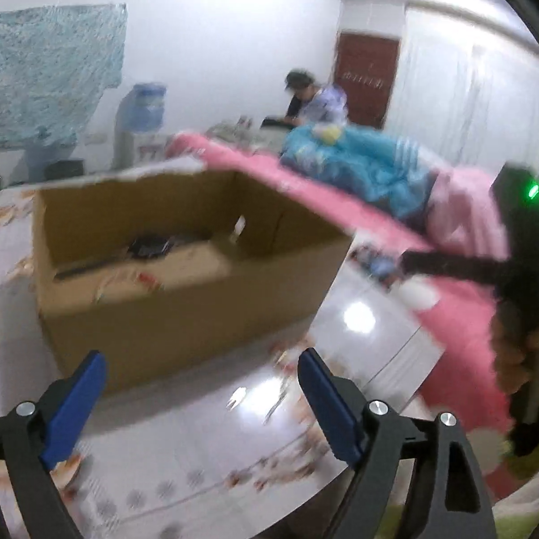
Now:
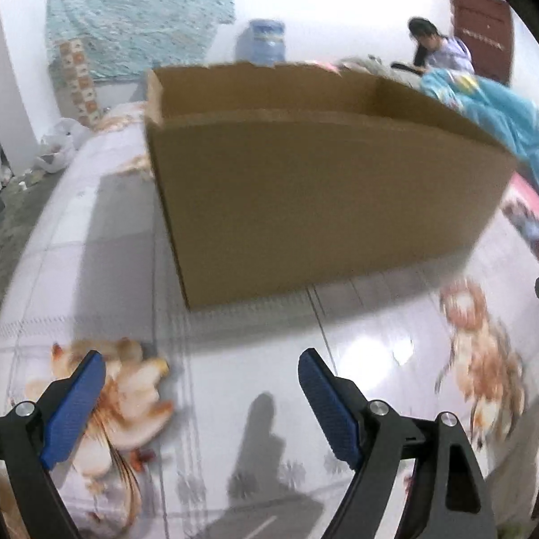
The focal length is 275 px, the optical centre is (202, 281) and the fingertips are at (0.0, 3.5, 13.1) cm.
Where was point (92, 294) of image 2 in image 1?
[7, 391]
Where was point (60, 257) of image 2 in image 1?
out of view
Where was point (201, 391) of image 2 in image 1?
[95, 447]
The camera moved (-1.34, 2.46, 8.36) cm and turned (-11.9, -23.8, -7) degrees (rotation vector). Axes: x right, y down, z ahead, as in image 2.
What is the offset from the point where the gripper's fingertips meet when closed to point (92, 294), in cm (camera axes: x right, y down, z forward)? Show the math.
Same point in image 1: (7, 391)
Lens distortion: too large to triangulate
Depth ≈ 18.1 cm
Right of the camera ≈ -7.7 cm
Down from the camera ≈ 0.9 cm
From the fingertips = (right, down, depth) − fingertips = (-7.7, 0.9, 18.1) − (0.0, 3.5, 13.1) = (-7.7, -2.6, 5.0) cm
If I closed now, would that point be between the fingertips? no
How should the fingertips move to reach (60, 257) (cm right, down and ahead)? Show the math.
Same point in image 1: out of view, so can't triangulate
Depth ≈ 20.7 cm
Right of the camera ≈ -11.9 cm
Down from the camera ≈ -2.0 cm
From the fingertips = (right, down, depth) − fingertips = (-11.9, -2.0, 20.7) − (0.0, 3.5, 13.1) = (-11.9, -5.5, 7.6) cm
If I closed now, would that point be between the fingertips? no
